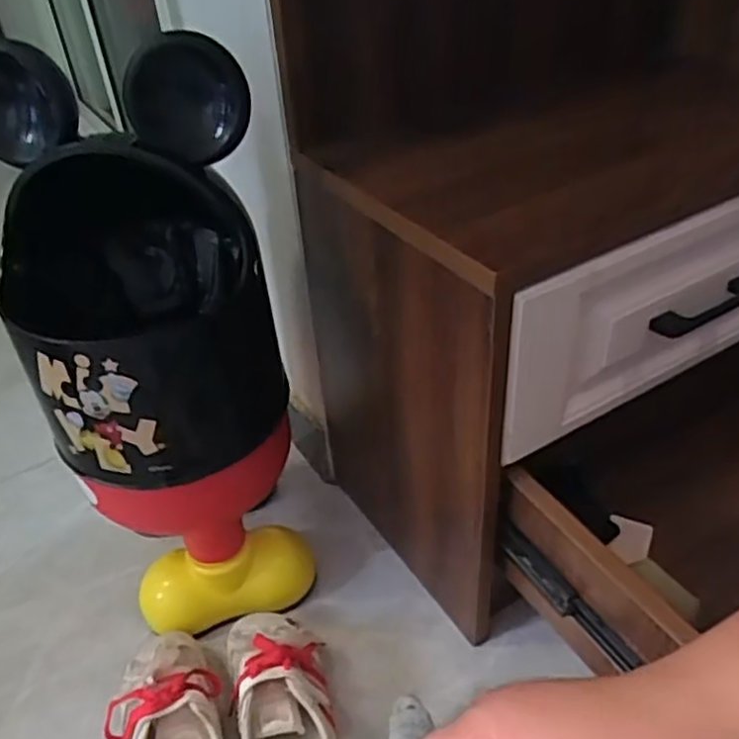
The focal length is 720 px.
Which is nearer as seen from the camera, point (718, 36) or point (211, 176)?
point (211, 176)

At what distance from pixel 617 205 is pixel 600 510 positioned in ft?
1.028

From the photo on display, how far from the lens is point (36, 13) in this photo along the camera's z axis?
2234 millimetres

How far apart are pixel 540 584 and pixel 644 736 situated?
14.71 inches

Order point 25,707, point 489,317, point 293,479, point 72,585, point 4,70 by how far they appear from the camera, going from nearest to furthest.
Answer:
point 489,317 → point 4,70 → point 25,707 → point 72,585 → point 293,479

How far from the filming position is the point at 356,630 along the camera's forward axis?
0.767 m

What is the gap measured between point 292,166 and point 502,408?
32.4 centimetres

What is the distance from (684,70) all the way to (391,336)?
415 mm

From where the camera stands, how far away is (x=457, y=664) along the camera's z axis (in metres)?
0.725

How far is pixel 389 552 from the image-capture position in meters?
0.861

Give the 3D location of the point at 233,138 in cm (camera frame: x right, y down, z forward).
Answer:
(-10.3, -17.6, 55.5)

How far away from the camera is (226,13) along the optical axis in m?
0.713

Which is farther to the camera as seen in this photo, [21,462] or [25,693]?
[21,462]

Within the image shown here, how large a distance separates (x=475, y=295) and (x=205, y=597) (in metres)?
0.456

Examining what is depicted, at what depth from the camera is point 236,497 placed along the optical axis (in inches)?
28.07

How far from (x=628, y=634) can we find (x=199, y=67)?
540 mm

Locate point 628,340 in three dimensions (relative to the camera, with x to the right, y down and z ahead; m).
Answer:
(0.216, -0.024, 0.610)

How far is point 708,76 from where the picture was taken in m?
0.772

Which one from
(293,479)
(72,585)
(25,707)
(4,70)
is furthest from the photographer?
(293,479)

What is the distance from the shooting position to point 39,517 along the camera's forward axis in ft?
3.065

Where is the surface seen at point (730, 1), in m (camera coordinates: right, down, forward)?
(0.348, -0.355, 0.720)

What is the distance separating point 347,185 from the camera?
0.613 meters

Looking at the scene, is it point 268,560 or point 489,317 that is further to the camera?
point 268,560
